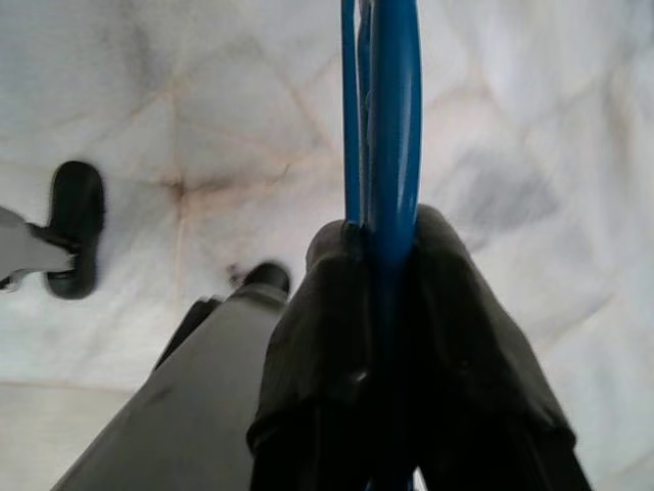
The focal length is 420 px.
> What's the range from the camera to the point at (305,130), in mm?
612 mm
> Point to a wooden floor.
no wooden floor in view
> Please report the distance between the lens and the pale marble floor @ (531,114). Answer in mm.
648 mm
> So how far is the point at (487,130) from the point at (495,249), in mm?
186 mm
